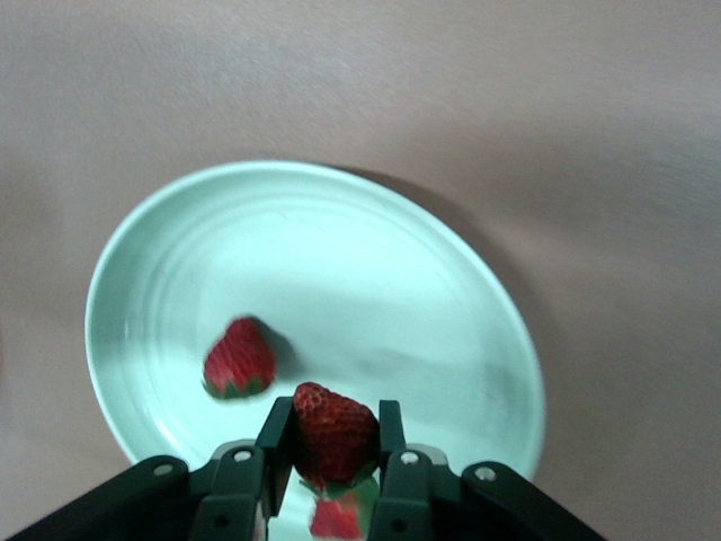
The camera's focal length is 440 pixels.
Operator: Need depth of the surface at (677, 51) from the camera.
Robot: roughly 137 millimetres
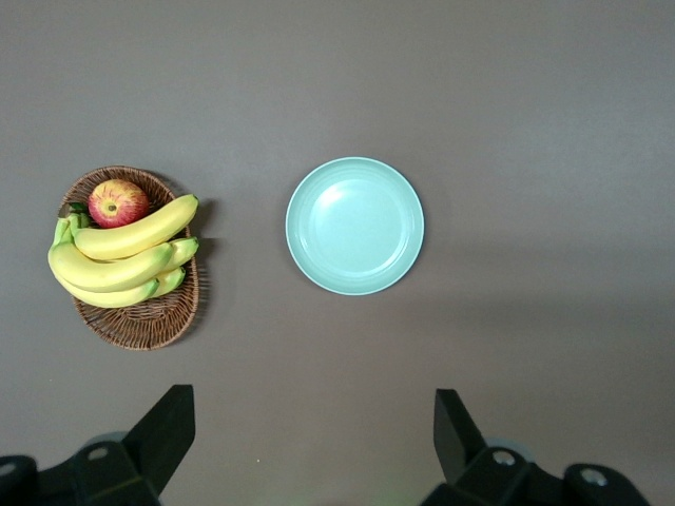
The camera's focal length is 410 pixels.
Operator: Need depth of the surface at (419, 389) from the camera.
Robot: roughly 644 millimetres
